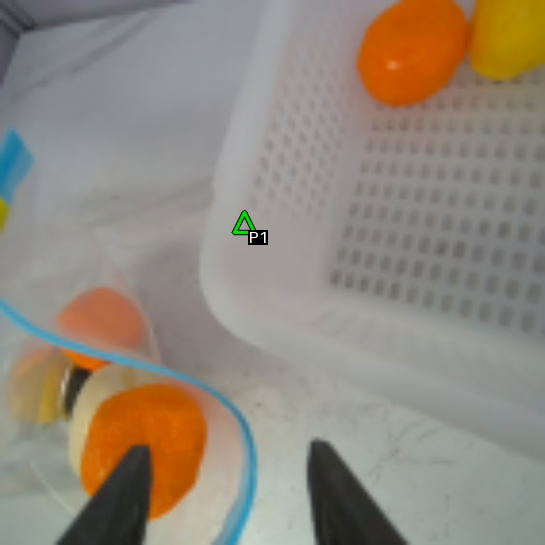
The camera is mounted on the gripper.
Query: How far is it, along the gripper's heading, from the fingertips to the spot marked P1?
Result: 3.9 inches
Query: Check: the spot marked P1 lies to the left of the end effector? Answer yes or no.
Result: no
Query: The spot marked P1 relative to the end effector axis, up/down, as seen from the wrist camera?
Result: up 1.4 inches
